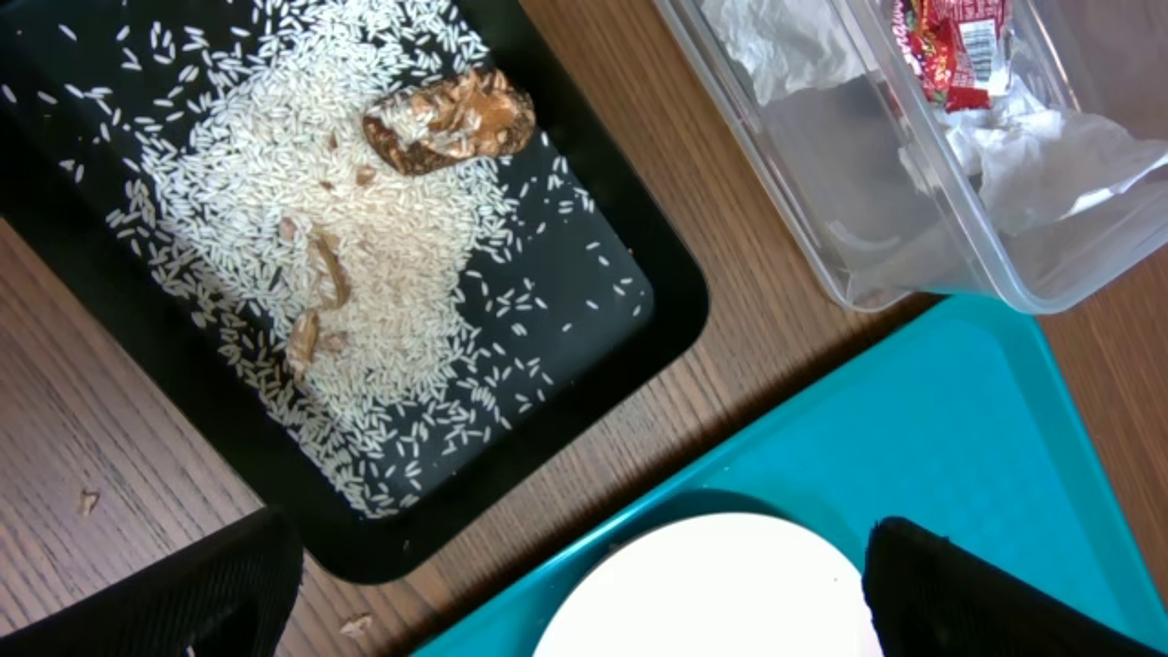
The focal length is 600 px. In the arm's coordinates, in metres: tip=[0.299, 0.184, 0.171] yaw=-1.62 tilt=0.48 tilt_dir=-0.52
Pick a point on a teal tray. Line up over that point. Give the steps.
Teal tray: pixel (935, 437)
Where the gripper would land: (495, 393)
Gap right in the picture ≈ 0.235 m
Gap up in the picture ≈ -0.029 m
Picture right, in the arm's axes = (cos(yaw), sin(yaw)) = (cos(-1.62), sin(-1.62)) = (-0.049, -0.999)
Picture up, in the arm's axes = (-sin(yaw), cos(yaw)) = (0.999, -0.049)
Move = gap right · picture right + gap up · picture up = 0.235 · (-0.049, -0.999) + (-0.029) · (0.999, -0.049) = (-0.040, -0.233) m
Goal = tip + move = (0.299, 0.184) + (-0.040, -0.233) = (0.259, -0.049) m
Distance to move = √((-0.040)² + (-0.233)²) = 0.236 m
Lined up before moving (within 0.02 m)? 0.236 ≥ 0.02, so no
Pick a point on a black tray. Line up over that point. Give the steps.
Black tray: pixel (371, 550)
Where the gripper would land: (495, 393)
Gap right in the picture ≈ -0.052 m
Gap up in the picture ≈ -0.061 m
Picture right, in the arm's axes = (cos(yaw), sin(yaw)) = (cos(-1.62), sin(-1.62)) = (-0.049, -0.999)
Picture up, in the arm's axes = (-sin(yaw), cos(yaw)) = (0.999, -0.049)
Move = gap right · picture right + gap up · picture up = -0.052 · (-0.049, -0.999) + (-0.061) · (0.999, -0.049) = (-0.058, 0.055) m
Goal = tip + move = (0.299, 0.184) + (-0.058, 0.055) = (0.241, 0.239) m
Distance to move = √((-0.058)² + 0.055²) = 0.080 m
Lined up before moving (within 0.02 m)? 0.080 ≥ 0.02, so no
